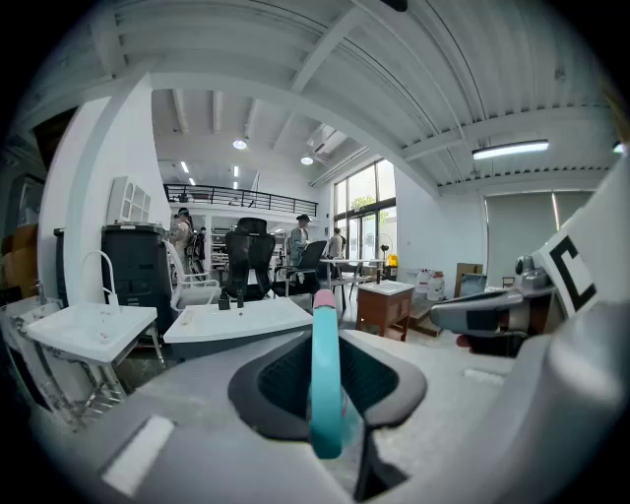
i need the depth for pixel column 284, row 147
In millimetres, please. 5373 mm
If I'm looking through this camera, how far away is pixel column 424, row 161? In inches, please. 85.1 in
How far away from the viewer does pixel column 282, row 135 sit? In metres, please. 4.713 m
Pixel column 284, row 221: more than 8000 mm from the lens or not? no
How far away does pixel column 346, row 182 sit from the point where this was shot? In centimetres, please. 597.6 cm
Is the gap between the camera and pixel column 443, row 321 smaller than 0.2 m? yes
